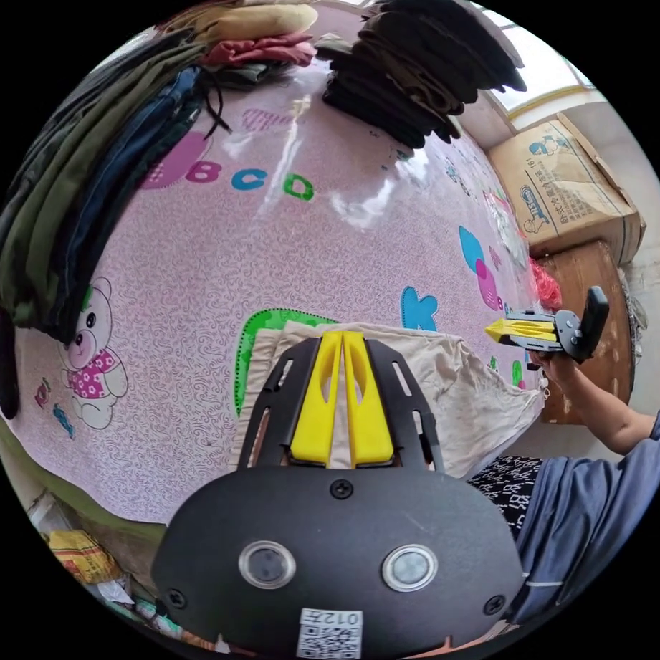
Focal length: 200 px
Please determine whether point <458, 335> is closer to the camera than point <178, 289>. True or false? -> False
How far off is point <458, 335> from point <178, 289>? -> 47.0cm
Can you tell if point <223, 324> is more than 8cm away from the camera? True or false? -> True
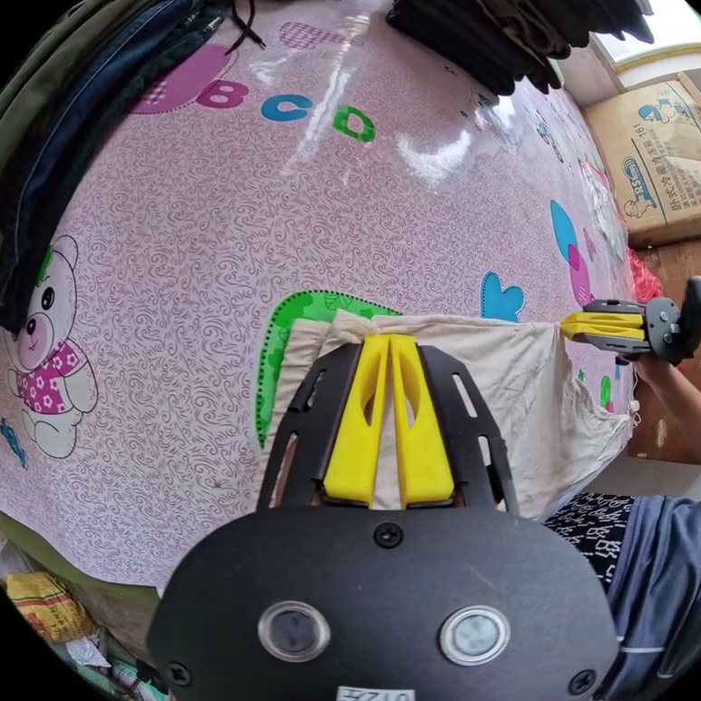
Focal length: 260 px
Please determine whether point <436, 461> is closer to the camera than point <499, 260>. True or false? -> True
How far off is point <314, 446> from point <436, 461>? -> 3.6cm
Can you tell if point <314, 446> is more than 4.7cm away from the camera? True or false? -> True
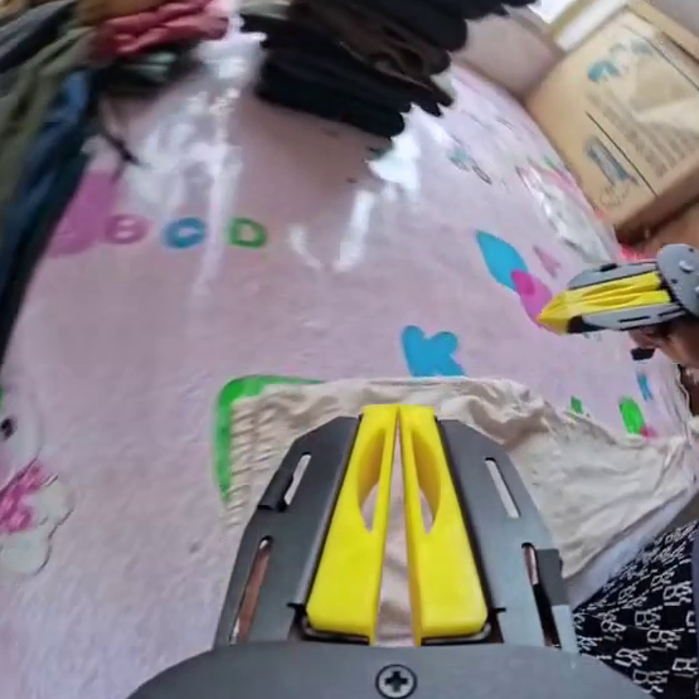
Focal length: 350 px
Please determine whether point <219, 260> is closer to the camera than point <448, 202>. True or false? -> True
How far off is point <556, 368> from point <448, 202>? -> 38.8cm
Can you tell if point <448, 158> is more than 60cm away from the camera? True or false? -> True
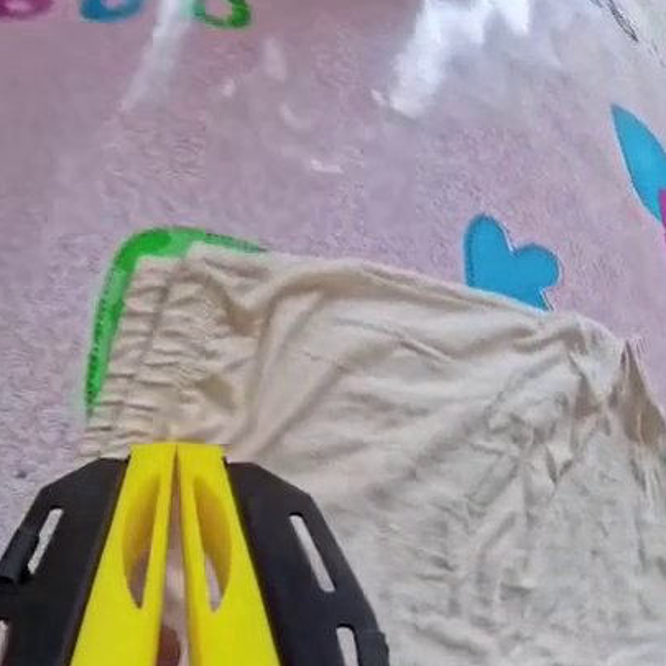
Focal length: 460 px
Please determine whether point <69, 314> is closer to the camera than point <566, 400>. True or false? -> True
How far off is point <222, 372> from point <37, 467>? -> 10.7cm
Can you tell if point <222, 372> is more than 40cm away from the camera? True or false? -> False
